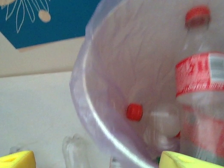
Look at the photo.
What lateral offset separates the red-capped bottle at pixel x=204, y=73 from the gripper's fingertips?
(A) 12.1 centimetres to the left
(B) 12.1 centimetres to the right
(B) 12.1 centimetres to the right
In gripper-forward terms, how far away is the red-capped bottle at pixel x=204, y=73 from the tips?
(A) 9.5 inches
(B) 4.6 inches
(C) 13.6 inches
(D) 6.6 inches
(B) 4.6 inches
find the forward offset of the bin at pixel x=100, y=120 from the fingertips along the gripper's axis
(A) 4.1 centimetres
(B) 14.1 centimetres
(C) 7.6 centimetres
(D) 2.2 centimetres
(A) 4.1 centimetres
